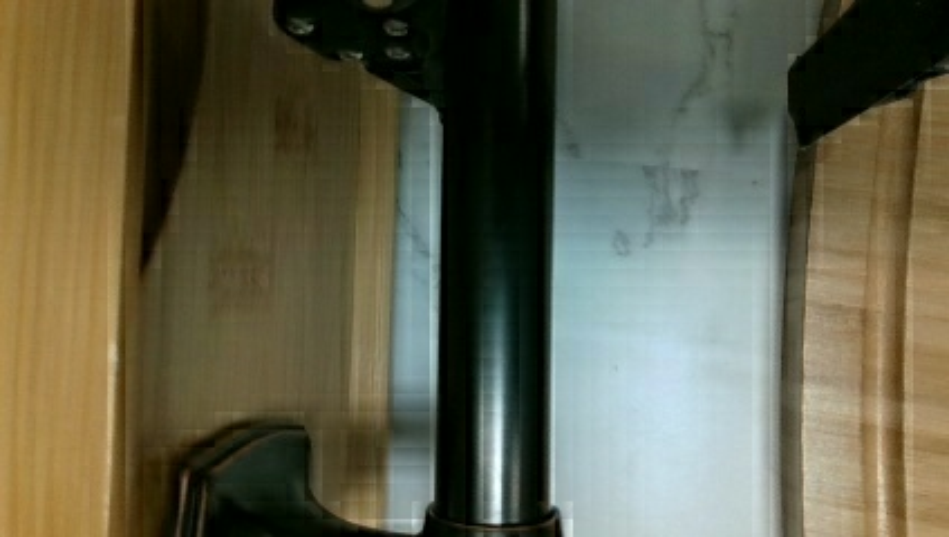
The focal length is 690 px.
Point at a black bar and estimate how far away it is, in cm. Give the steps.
Pixel: (493, 466)
Endpoints: (441, 262), (548, 263)
Span in pixels = √((548 - 441)² + (263 - 262)²) = 107 px
True span ≈ 2.0 cm
Depth = focal length · true span / span in pixels = 690 · 2.0 / 107 = 12.9 cm
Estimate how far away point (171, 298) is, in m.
0.108
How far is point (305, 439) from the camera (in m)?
0.153
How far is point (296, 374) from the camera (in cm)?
15.7
